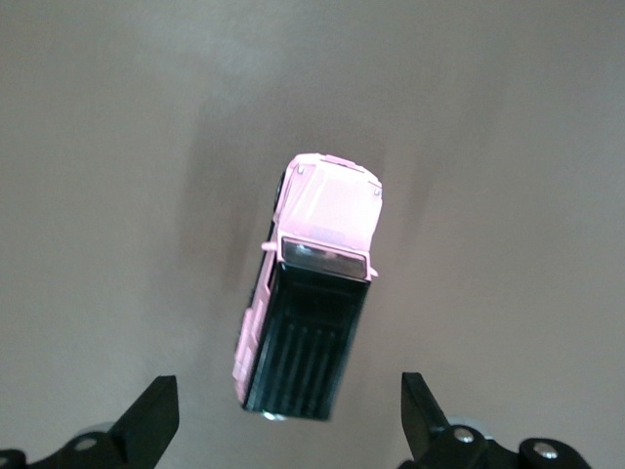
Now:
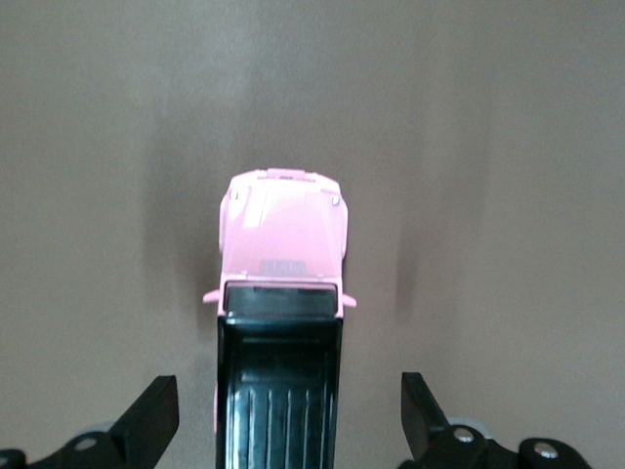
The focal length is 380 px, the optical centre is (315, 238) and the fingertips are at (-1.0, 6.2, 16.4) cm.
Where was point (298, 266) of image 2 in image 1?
[339, 236]
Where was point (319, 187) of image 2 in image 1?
[367, 178]
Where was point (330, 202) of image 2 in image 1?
[373, 192]
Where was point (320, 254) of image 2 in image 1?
[357, 231]
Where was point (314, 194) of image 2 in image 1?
[363, 183]
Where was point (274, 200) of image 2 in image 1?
[331, 181]
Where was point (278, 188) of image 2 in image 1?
[336, 172]
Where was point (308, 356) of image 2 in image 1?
[340, 305]
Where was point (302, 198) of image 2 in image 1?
[353, 184]
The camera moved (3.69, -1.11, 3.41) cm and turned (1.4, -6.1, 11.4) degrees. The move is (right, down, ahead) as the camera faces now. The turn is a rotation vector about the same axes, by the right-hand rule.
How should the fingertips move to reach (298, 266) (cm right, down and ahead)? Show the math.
Match in image 1: (339, 236)
Lens distortion: small
Without the rotation = (339, 236) rotated by (-1.4, 6.1, -11.4) degrees = (380, 236)
Parallax in x = 380 − 298 = 82 px
Pixels from centre = 380 − 315 = 65 px
Depth = (focal length × move right − pixels from centre × move ahead) / parallax = (380 × 3.69 − 65 × 3.41) / 82 = (1402.2 − 221.65) / 82 = 1180.55 / 82 = 14.4 cm
Right of the camera = (x − centre x) × depth / focal length = (298 − 315) × 14.4 / 380 = -0.6 cm
Down from the camera = (y − centre y) × depth / focal length = (266 − 238) × 14.4 / 380 = 1.1 cm
From the fingertips = (right, down, depth) − fingertips = (-0.6, 1.1, 14.4) − (-1.0, 6.2, 16.4) = (0.4, -5.1, -2.0) cm
Is that point where the fingertips would close? no
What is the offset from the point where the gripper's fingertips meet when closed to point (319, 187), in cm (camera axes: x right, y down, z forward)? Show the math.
Match in image 1: (367, 178)
Lens distortion: small
Without the rotation = (367, 178) rotated by (-1.4, 6.1, -11.4) degrees = (396, 173)
Parallax in x = 396 − 319 = 77 px
Pixels from centre = 396 − 315 = 81 px
Depth = (focal length × move right − pixels from centre × move ahead) / parallax = (380 × 3.69 − 81 × 3.41) / 77 = (1402.2 − 276.21) / 77 = 1125.99 / 77 = 14.6 cm
Right of the camera = (x − centre x) × depth / focal length = (319 − 315) × 14.6 / 380 = 0.2 cm
Down from the camera = (y − centre y) × depth / focal length = (187 − 238) × 14.6 / 380 = -2.0 cm
From the fingertips = (right, down, depth) − fingertips = (0.2, -2.0, 14.6) − (-1.0, 6.2, 16.4) = (1.2, -8.2, -1.8) cm
Is that point where the fingertips would close? no
